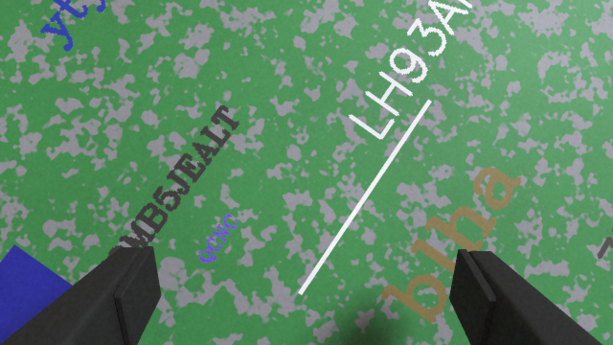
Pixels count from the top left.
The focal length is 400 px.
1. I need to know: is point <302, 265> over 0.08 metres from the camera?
yes
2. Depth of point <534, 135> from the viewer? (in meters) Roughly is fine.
0.12 metres
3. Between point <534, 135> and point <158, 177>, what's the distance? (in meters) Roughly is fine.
0.11 metres
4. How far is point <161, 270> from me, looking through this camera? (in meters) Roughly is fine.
0.11 metres
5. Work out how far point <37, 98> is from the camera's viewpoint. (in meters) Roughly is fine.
0.11 metres
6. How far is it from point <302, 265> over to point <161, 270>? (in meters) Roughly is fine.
0.04 metres
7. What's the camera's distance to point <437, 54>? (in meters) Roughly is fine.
0.12 metres
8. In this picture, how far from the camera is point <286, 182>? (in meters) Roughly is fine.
0.11 metres
